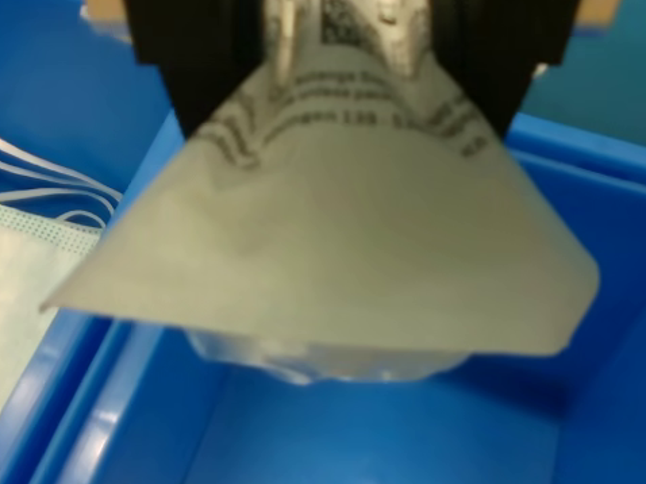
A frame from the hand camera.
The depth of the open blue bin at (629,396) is 263 mm.
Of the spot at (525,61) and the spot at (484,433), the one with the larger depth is the spot at (484,433).
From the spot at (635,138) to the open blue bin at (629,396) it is 183 mm.
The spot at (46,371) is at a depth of 191 mm.
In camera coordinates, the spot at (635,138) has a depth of 408 mm.
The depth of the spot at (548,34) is 94 mm.
